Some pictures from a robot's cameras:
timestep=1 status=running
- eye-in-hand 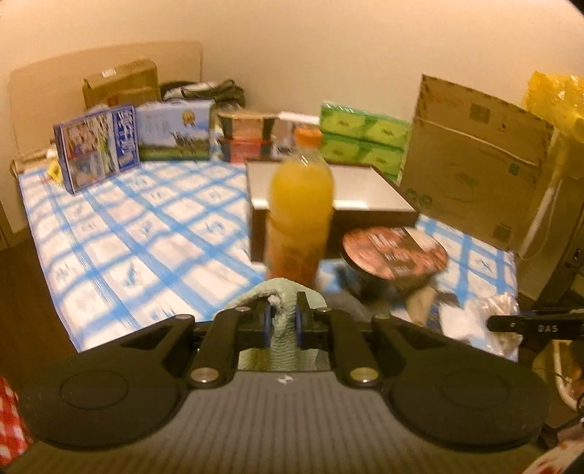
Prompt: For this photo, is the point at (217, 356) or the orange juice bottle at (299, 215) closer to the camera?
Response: The point at (217, 356).

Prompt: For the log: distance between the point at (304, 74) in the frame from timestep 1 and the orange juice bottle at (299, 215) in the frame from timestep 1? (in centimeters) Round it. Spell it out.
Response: One hundred twenty-nine centimetres.

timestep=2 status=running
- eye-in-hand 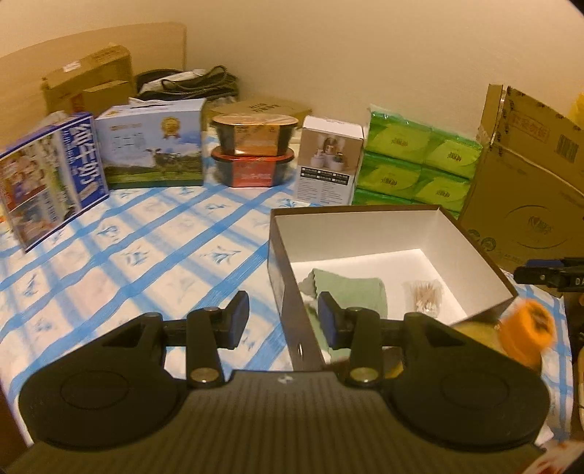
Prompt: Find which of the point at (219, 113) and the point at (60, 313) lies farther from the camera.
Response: The point at (219, 113).

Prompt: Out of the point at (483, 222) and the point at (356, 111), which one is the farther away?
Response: The point at (356, 111).

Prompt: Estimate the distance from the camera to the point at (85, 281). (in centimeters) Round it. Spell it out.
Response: Thirty-eight centimetres.

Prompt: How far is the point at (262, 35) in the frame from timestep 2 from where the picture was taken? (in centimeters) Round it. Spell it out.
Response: One hundred eight centimetres.

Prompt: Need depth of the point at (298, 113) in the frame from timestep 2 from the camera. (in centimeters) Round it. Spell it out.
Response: One hundred seven centimetres.

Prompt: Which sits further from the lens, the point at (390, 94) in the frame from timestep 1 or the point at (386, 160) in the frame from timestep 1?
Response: The point at (390, 94) in the frame from timestep 1.

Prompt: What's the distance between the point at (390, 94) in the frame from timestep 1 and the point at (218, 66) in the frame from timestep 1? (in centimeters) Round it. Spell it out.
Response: One hundred nineteen centimetres.

